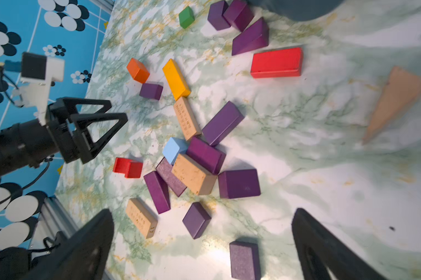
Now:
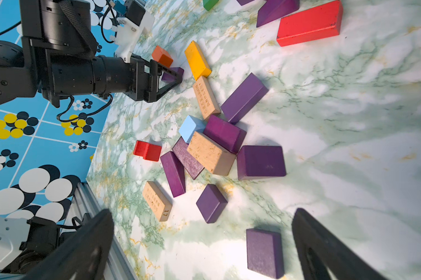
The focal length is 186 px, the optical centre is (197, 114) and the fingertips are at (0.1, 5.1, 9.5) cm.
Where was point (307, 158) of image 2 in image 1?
[277, 181]
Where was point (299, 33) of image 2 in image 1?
[269, 71]
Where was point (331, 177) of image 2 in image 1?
[295, 197]
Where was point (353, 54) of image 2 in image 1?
[311, 94]
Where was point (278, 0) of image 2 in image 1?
[251, 38]
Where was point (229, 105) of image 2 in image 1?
[210, 130]
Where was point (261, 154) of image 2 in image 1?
[239, 177]
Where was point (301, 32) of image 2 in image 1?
[271, 70]
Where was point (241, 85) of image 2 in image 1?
[220, 112]
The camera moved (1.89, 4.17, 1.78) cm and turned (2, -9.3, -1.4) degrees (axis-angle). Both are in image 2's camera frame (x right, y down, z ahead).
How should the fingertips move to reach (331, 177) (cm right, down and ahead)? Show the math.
Match in image 1: (295, 197)
Lens distortion: small, but non-square pixels can throw off triangulation
Depth by eye: about 15.7 cm
Right of the camera: about 11.3 cm
Down from the camera: about 5.0 cm
From the fingertips = (right, down, depth) - fingertips = (11.3, 5.0, 15.7) - (0.1, 5.1, 9.5) = (11.2, -0.1, 6.2) cm
Would the fingertips close on that exact spot? no
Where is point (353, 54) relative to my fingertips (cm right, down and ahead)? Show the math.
Match in image 1: (311, 94)
Lens distortion: small
Corrected for the turn = (311, 94) rotated by (-2, 9.3, 1.4) degrees = (358, 102)
Disparity in y = 102 - 54 = 48 px
Pixels from centre = 102 - 114 = -12 px
Depth = (focal length * move down - pixels from centre * move ahead) / disparity = (186 * 4.17 - (-12) * 1.78) / 48 = (775.62 - (-21.36)) / 48 = 796.98 / 48 = 16.6 cm
Right of the camera: about 14.0 cm
Down from the camera: about -5.0 cm
From the fingertips = (right, down, depth) - fingertips = (14.0, -5.0, 16.6) - (0.1, 5.1, 9.5) = (13.9, -10.1, 7.1) cm
Would the fingertips close on that exact spot? no
